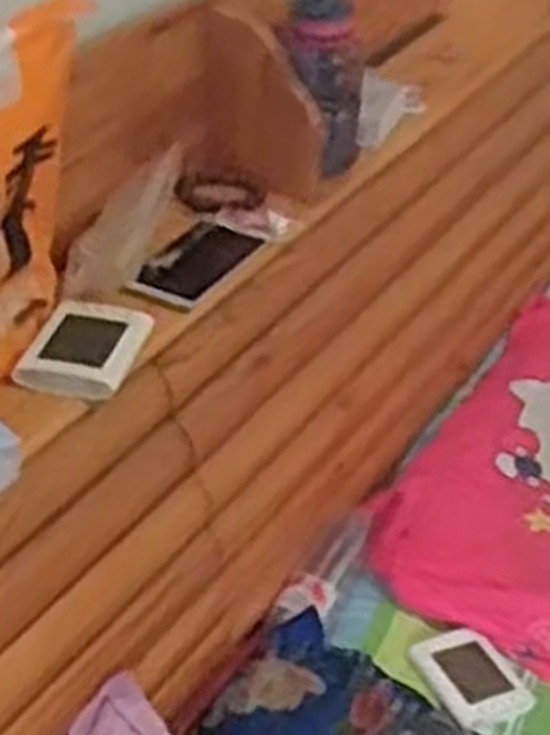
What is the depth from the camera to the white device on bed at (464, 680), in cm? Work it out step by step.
Edges: (439, 634), (504, 724)
Actual size parallel to the image plane ≈ 11.8 cm
Size in the image = √((504 - 439)² + (724 - 634)²) = 111 px
Focal length ≈ 1330 px
Depth = focal length · actual size / size in the image = 1330 · 11.8 / 111 = 141.4 cm
